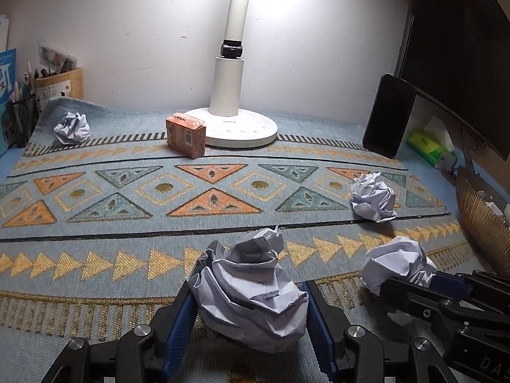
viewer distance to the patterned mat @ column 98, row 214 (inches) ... 7.0
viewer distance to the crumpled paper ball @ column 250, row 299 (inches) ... 3.8
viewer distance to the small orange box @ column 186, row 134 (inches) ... 9.9
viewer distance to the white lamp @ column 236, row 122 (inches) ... 13.2
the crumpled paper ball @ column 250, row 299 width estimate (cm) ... 4.6
